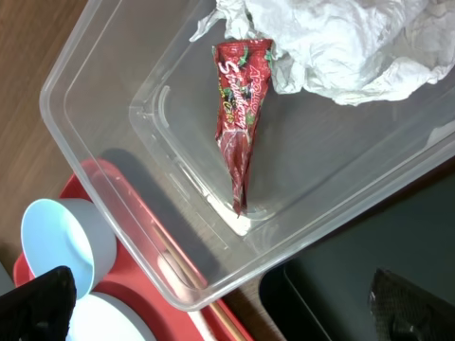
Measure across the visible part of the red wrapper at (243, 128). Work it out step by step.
Real size ~ 13.4 cm
Edge pixels: (243, 41), (243, 211)
Size in pixels = 211 - 41 = 170 px
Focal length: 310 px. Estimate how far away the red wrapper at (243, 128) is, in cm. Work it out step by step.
Depth = focal length * real size / size in pixels = 310 * 13.4 / 170 = 24.4 cm
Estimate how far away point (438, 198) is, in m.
0.206
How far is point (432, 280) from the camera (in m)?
0.216
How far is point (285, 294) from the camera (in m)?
0.259
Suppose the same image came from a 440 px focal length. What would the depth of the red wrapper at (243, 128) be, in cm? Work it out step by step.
Depth = focal length * real size / size in pixels = 440 * 13.4 / 170 = 34.7 cm
